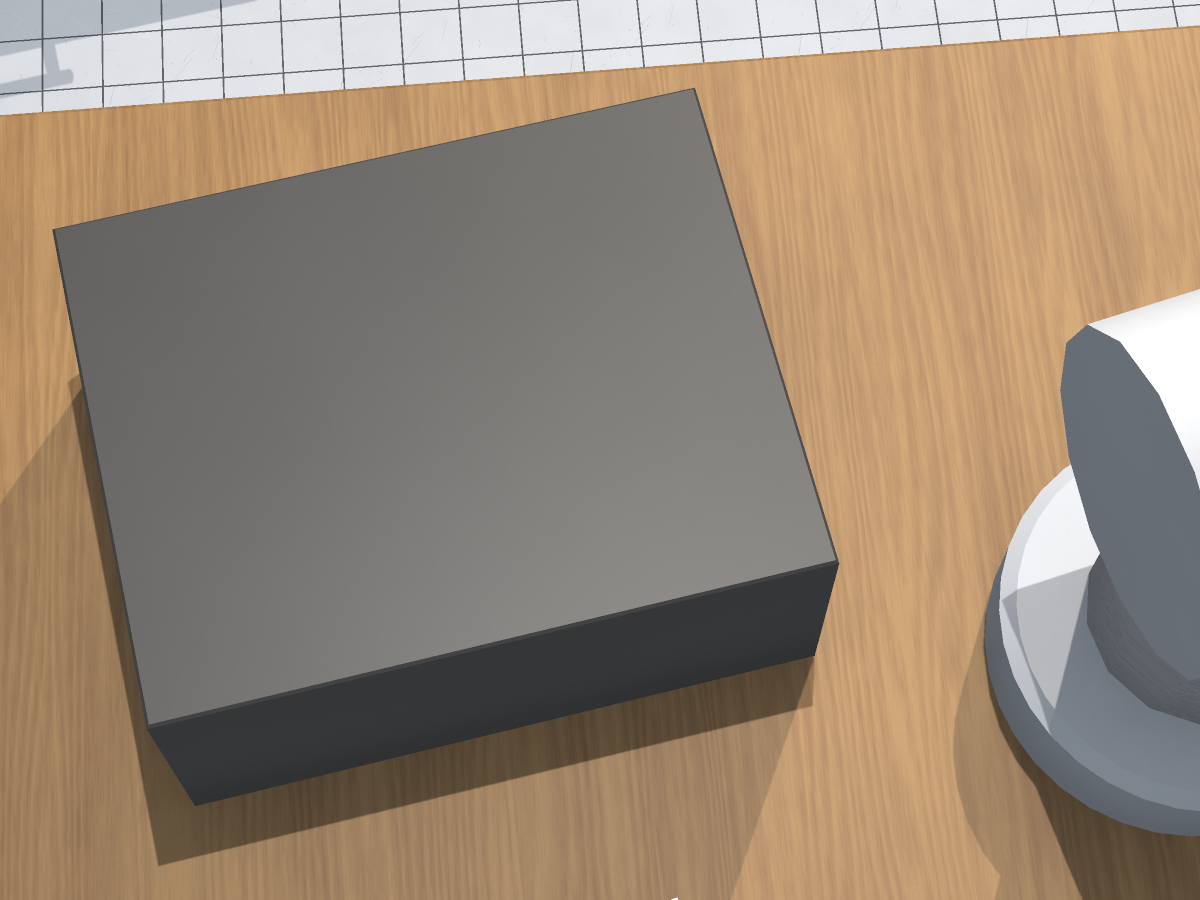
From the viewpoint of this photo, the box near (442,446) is 634 millimetres away.
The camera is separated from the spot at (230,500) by 629 millimetres.
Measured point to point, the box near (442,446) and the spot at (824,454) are 135 millimetres apart.
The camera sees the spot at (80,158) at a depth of 755 millimetres.
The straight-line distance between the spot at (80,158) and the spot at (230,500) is 174 millimetres.
